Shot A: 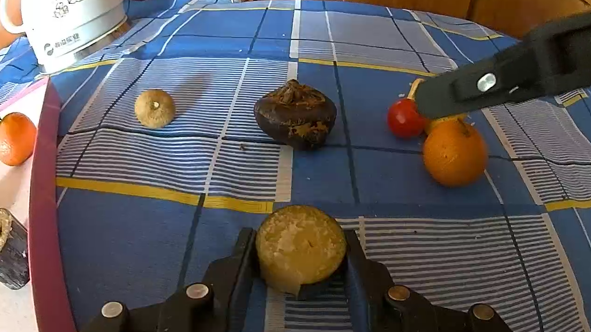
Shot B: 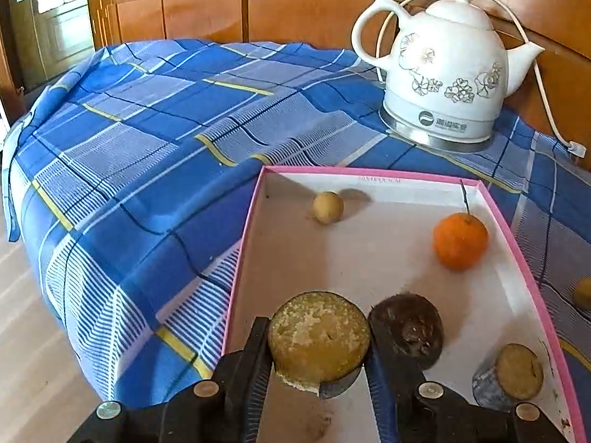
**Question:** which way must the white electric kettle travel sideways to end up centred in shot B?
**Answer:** left

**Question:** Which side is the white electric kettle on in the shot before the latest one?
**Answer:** left

